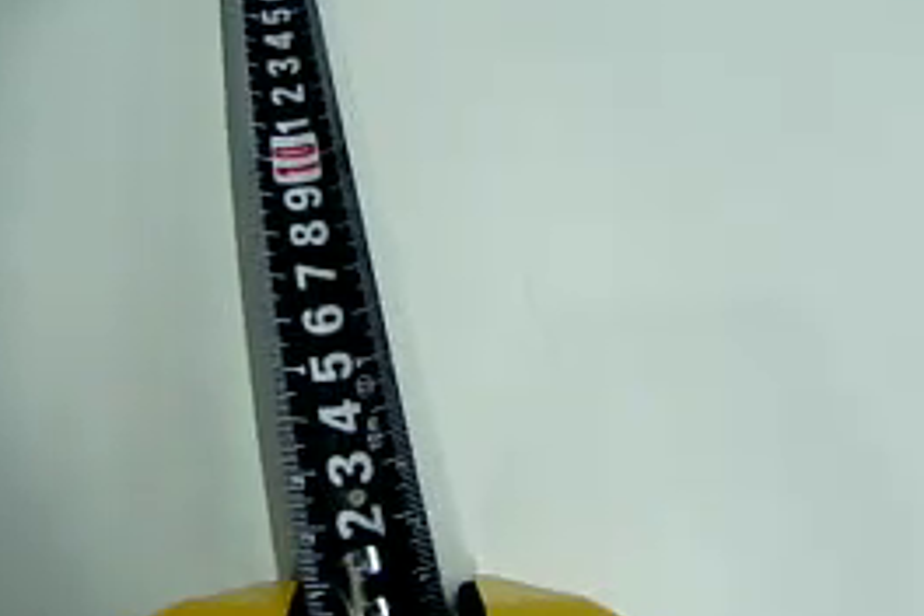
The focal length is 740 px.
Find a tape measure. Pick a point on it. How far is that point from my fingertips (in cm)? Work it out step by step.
Where the fingertips would meet: pixel (381, 575), depth ~ 12.5 cm
Tape measure: pixel (327, 400), depth ~ 13.8 cm
Forward = object depth - fingertip depth = 13.8 - 12.5 = 1.3 cm
Right of the fingertips ~ -1.0 cm
Down from the fingertips ~ -3.1 cm
Total distance = sqrt(forward**2 + right**2 + down**2) = sqrt(1.3**2 + (-1.0)**2 + (-3.1)**2) = 3.5 cm
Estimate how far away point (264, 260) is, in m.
0.156
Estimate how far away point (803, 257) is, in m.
0.161
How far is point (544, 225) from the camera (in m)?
0.168
